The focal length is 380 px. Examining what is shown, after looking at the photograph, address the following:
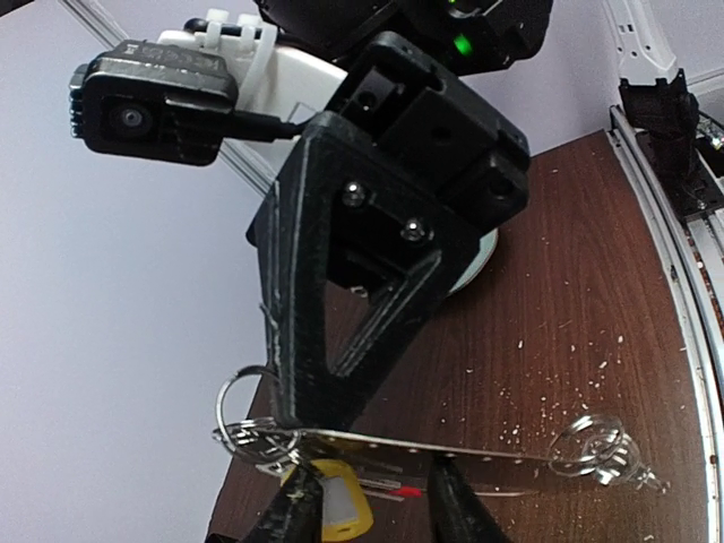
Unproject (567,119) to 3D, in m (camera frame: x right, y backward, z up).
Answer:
(0.336, -0.560, 0.282)

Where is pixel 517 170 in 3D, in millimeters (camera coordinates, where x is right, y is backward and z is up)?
(44, -107, 34)

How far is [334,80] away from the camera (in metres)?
0.116

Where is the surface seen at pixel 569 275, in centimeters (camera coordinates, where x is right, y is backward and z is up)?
(23.8, -42.0, 0.9)

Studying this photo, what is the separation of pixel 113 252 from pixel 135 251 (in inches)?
1.67

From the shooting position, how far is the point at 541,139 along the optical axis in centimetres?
59.6

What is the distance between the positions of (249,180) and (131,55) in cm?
81.1

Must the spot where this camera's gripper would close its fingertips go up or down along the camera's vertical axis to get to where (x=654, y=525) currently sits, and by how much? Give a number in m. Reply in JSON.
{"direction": "down", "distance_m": 0.145}

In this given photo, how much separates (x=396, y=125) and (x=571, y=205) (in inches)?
18.63

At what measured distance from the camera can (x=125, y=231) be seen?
58.5cm

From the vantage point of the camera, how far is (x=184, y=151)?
10.9 centimetres

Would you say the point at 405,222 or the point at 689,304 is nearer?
the point at 405,222

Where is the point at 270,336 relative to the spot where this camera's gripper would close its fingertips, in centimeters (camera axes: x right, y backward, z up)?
(-2.7, 0.0, 3.9)

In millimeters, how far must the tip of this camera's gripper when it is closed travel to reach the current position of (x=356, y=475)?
6

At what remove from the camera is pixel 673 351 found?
0.283 metres

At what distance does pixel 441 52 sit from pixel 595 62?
1.685 feet

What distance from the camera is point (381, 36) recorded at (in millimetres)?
95

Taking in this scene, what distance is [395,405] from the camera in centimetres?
47.4

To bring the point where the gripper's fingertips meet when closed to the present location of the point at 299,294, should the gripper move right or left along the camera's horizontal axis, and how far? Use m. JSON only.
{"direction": "left", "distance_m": 0.018}

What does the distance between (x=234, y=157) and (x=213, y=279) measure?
298 millimetres

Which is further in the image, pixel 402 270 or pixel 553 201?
pixel 553 201

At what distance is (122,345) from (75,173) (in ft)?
1.063

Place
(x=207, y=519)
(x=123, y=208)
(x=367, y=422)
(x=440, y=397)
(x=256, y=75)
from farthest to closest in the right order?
(x=123, y=208) > (x=207, y=519) > (x=367, y=422) > (x=440, y=397) > (x=256, y=75)

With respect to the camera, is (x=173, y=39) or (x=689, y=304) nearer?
(x=173, y=39)

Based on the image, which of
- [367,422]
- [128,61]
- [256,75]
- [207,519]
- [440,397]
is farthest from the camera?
[207,519]

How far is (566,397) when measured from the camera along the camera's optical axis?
13.21 inches

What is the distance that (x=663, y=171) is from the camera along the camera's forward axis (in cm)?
37.8
